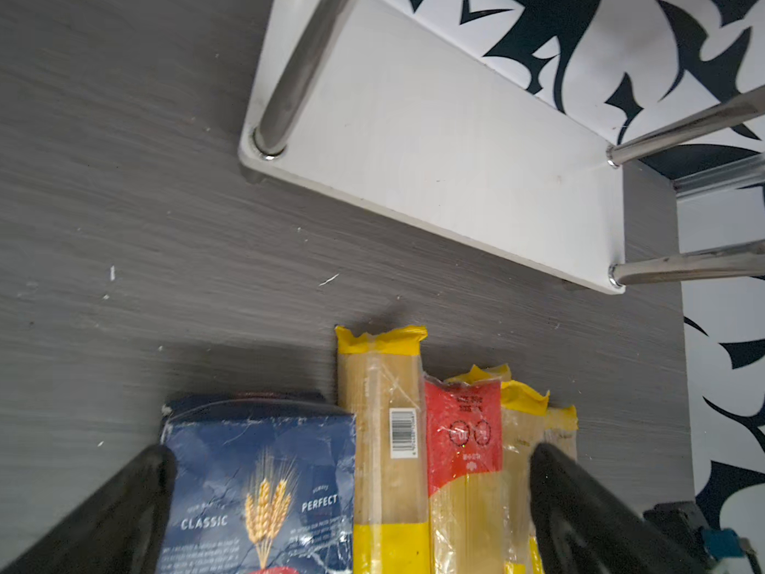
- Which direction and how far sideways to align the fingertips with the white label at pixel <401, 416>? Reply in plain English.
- The lateral offset of the white label at pixel <401, 416> from the gripper fingertips is 0.051 m to the right.
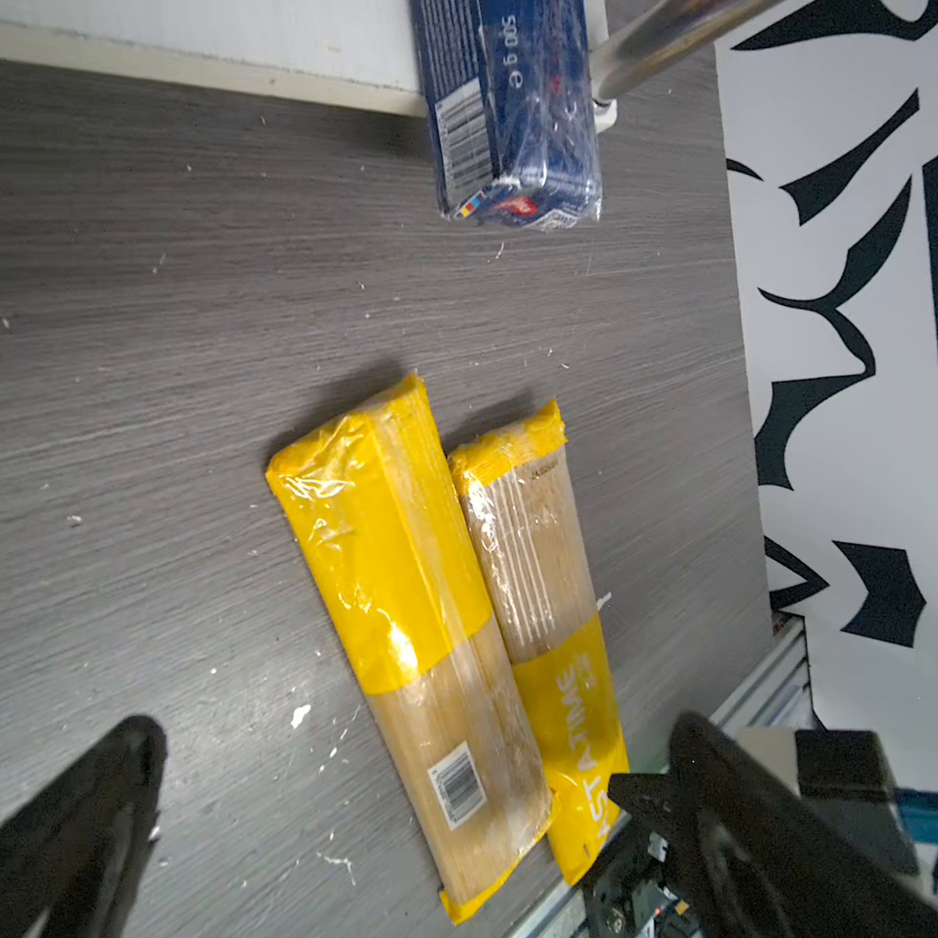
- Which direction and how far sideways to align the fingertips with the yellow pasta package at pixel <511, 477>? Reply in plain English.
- The lateral offset of the yellow pasta package at pixel <511, 477> from the gripper fingertips is 0.063 m to the right.
